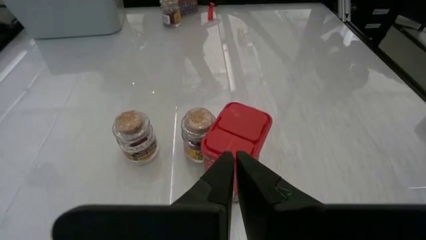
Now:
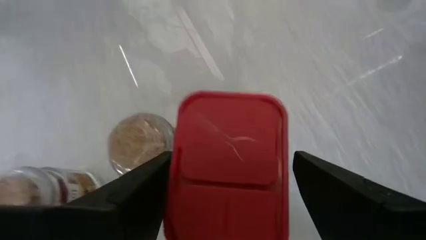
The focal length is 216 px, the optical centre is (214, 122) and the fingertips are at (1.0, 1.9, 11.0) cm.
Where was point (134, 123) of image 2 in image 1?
[201, 110]
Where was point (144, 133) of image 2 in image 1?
[204, 114]
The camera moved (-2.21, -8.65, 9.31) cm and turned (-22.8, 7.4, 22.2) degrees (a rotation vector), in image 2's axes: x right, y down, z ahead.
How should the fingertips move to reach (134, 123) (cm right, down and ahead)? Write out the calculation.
Same point in image 1: (201, 110)
Lens distortion: small
With the camera's turn undone = (201, 110) rotated by (22.8, -7.4, -22.2) degrees = (148, 31)
Shift in y = 31 - 123 = -92 px
Pixels from centre = 31 - 122 = -91 px
Depth = (focal length * move down - pixels from centre * move ahead) / shift = (216 * (-8.65) - (-91) * 9.31) / (-92) = (-1868.4 - (-847.21)) / (-92) = -1021.19 / (-92) = 11.1 cm
Right of the camera = (x - centre x) * depth / focal length = (134 - 214) * 11.1 / 216 = -4.1 cm
Down from the camera = (y - centre y) * depth / focal length = (123 - 122) * 11.1 / 216 = 0.1 cm
Offset = (right, down, depth) - fingertips = (-4.1, 0.1, 11.1) - (1.0, 1.9, 11.0) = (-5.1, -1.8, 0.1) cm
Between the fingers? no
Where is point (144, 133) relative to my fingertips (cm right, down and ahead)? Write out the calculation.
Same point in image 1: (204, 114)
Lens distortion: small
With the camera's turn undone = (204, 114) rotated by (22.8, -7.4, -22.2) degrees = (153, 34)
Shift in y = 34 - 133 = -99 px
Pixels from centre = 34 - 122 = -88 px
Depth = (focal length * move down - pixels from centre * move ahead) / shift = (216 * (-8.65) - (-88) * 9.31) / (-99) = (-1868.4 - (-819.28)) / (-99) = -1049.12 / (-99) = 10.6 cm
Right of the camera = (x - centre x) * depth / focal length = (144 - 214) * 10.6 / 216 = -3.4 cm
Down from the camera = (y - centre y) * depth / focal length = (133 - 122) * 10.6 / 216 = 0.5 cm
Offset = (right, down, depth) - fingertips = (-3.4, 0.5, 10.6) - (1.0, 1.9, 11.0) = (-4.4, -1.4, -0.4) cm
Between the fingers? maybe
